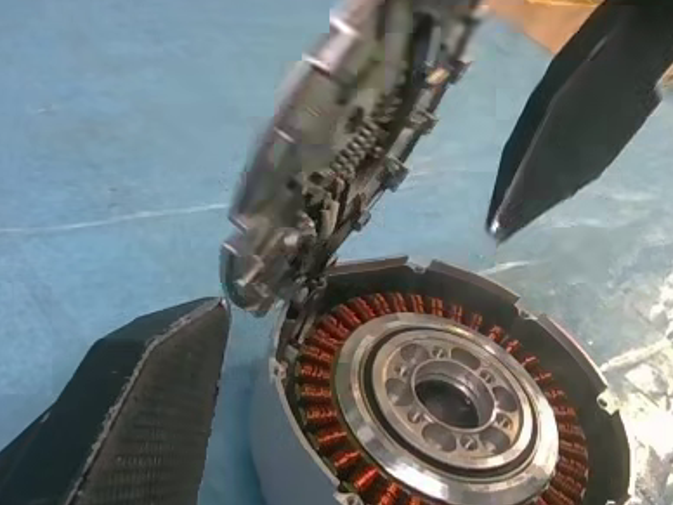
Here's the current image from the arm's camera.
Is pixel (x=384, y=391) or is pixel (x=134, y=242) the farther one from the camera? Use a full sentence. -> Looking at pixel (x=384, y=391) and pixel (x=134, y=242), the one further back is pixel (x=134, y=242).
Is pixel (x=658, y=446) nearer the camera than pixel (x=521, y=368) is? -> No
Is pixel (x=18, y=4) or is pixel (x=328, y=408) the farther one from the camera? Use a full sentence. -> Of pixel (x=18, y=4) and pixel (x=328, y=408), the one farther from the camera is pixel (x=18, y=4).
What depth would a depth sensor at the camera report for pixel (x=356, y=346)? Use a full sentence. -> The estimated depth of pixel (x=356, y=346) from the camera is 170 mm.
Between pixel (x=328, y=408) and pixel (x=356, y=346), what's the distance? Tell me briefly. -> Straight-line distance, pixel (x=328, y=408) to pixel (x=356, y=346): 21 mm.
